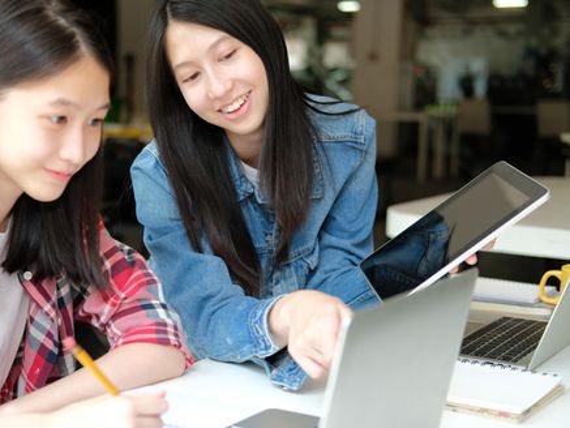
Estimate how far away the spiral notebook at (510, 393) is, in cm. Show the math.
Edge pixels: (453, 370), (561, 389)
Real size: about 14.5 cm
Size in the image = sqrt((561 - 453)^2 + (389 - 370)^2) = 110 px
Focal length: about 930 px
Distance from the camera = focal length * real size / size in the image = 930 * 14.5 / 110 = 122.6 cm
